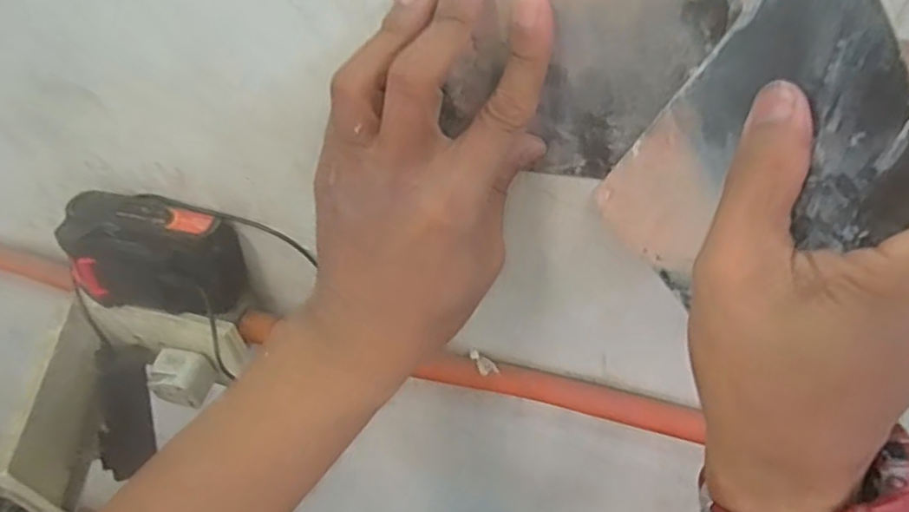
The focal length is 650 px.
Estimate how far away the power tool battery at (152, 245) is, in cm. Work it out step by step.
Edges: (57, 241), (244, 260)
True size ≈ 13.0 cm
Size in pixels = sqrt((244 - 57)^2 + (260 - 241)^2) = 188 px
Distance from the camera = focal length * true size / size in pixels = 650 * 13.0 / 188 = 44.9 cm
